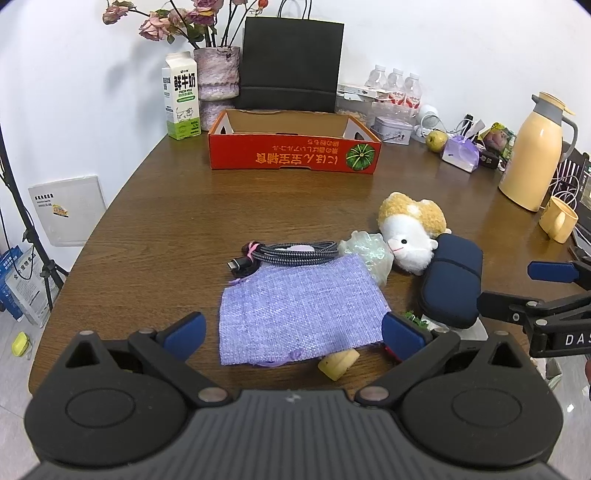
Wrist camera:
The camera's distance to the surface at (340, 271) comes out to 25.0 cm.
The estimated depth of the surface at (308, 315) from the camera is 21.5 cm.
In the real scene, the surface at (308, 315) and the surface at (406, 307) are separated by 12.9 cm, point to point.
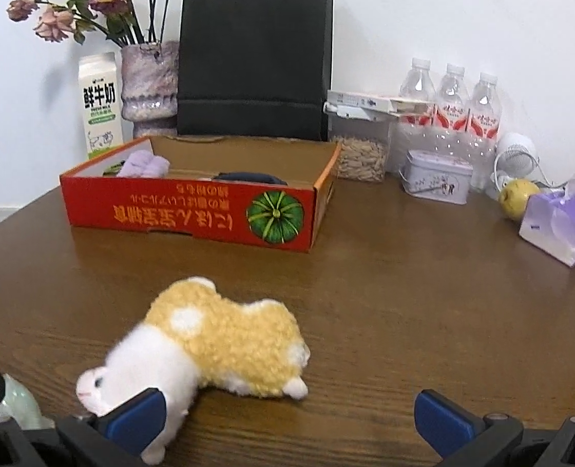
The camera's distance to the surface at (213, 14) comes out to 55.9 cm.
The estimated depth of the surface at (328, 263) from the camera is 38.0 cm.
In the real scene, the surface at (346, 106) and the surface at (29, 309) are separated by 51.1 cm, point to point.
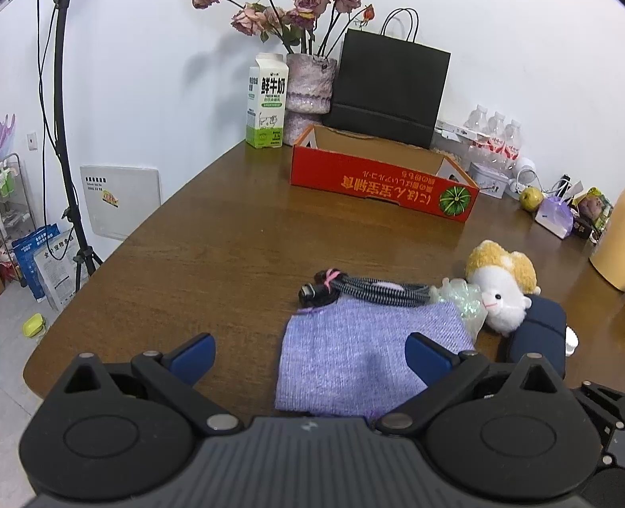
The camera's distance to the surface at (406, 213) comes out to 47.9 cm.
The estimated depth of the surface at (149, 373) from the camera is 7.4 cm.
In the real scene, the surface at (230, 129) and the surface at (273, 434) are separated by 90.1 cm, point to point.
